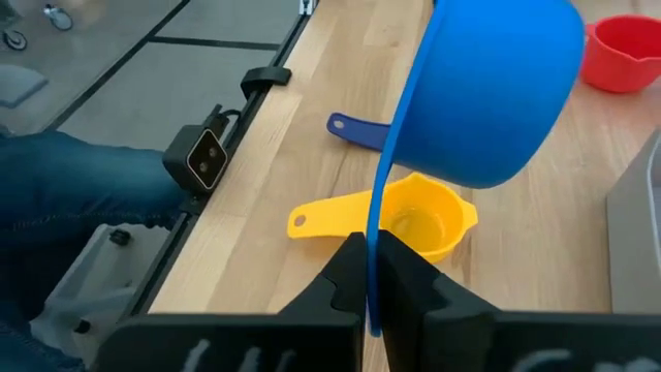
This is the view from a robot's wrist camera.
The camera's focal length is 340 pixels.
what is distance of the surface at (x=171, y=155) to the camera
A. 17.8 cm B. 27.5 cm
B

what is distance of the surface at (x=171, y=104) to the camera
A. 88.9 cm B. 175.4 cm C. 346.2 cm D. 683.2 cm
B

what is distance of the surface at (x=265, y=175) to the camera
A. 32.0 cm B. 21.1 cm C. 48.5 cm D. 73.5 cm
A

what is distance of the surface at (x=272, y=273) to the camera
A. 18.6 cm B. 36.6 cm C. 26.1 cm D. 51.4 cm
C

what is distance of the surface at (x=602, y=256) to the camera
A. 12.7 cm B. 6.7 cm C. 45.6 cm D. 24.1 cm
D

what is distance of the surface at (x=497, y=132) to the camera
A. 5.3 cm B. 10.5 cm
B

